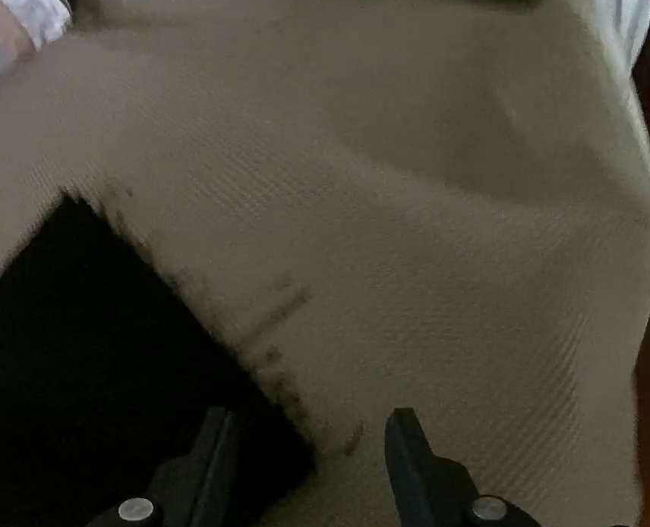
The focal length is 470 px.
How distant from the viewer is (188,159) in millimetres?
241

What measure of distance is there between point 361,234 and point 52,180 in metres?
0.21

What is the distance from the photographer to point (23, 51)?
413 mm

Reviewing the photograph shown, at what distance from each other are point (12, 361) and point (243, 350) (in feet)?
0.40

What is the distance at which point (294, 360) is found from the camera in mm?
165

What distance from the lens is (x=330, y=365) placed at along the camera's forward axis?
0.531 ft

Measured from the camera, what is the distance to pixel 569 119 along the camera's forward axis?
281 mm

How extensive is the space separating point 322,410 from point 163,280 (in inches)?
3.58

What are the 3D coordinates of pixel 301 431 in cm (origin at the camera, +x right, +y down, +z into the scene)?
(-0.8, 5.6, 14.9)

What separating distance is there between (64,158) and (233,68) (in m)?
0.13

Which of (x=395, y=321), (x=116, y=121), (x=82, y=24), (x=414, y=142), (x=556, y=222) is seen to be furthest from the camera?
(x=82, y=24)

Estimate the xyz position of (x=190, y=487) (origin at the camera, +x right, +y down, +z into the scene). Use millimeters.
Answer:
(-27, 46, 85)

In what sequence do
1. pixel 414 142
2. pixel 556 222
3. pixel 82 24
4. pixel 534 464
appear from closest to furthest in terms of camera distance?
pixel 534 464 → pixel 556 222 → pixel 414 142 → pixel 82 24

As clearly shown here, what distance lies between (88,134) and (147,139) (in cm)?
6.0

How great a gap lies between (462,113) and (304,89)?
9.7cm

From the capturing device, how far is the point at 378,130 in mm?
246

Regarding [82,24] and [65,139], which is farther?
[82,24]

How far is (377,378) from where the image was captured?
0.513 ft

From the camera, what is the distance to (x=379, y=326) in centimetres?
16.7

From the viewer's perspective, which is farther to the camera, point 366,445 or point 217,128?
point 217,128

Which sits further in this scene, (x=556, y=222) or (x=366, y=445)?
(x=556, y=222)

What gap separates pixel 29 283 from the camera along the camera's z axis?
208 mm

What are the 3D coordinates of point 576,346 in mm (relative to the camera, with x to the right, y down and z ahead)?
(95, 30, 156)
